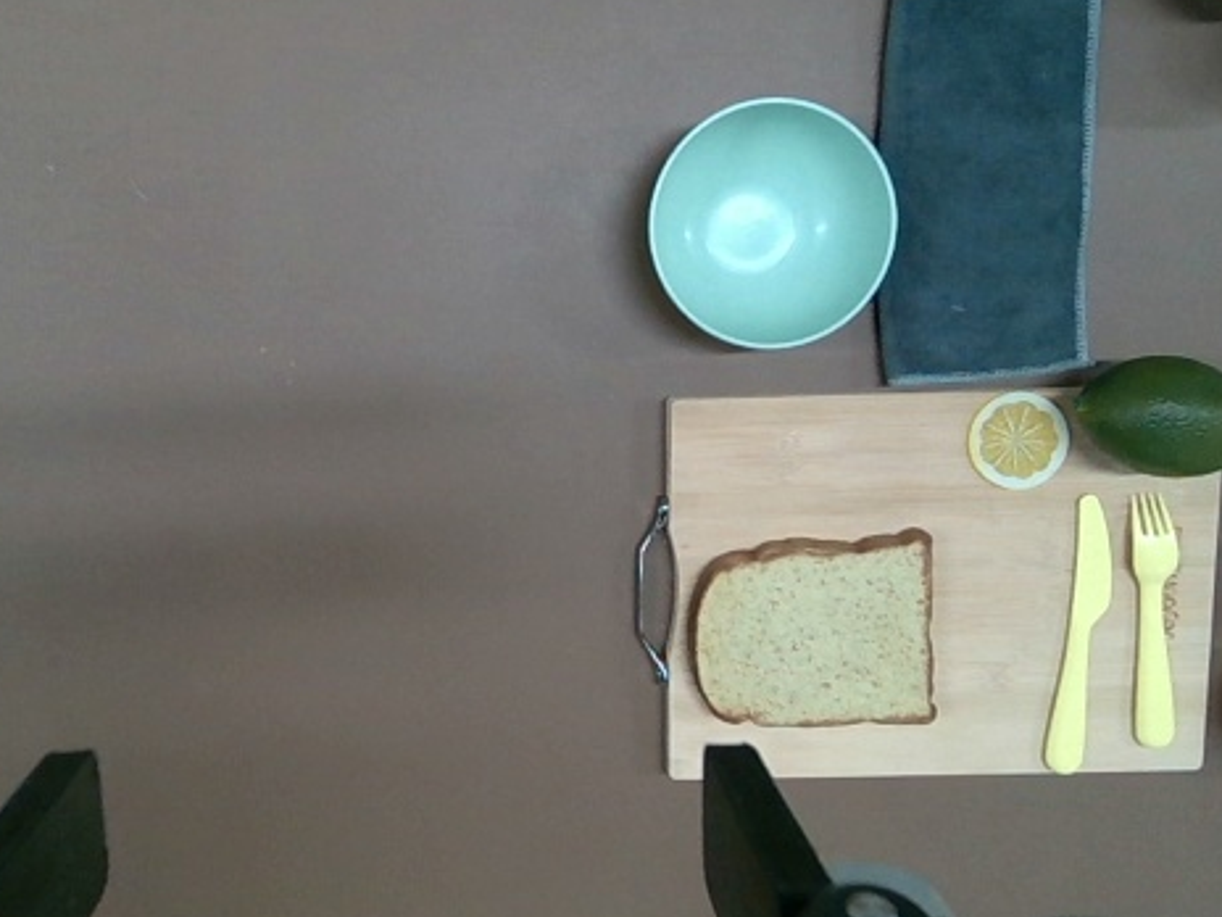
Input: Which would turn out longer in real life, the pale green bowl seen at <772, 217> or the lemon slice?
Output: The pale green bowl
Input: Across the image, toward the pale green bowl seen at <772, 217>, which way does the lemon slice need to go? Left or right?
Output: Left
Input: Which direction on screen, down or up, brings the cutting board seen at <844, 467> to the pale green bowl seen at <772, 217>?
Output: Up
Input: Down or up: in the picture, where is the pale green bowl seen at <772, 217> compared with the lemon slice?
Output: Up
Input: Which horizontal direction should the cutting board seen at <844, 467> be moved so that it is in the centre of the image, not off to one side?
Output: Left
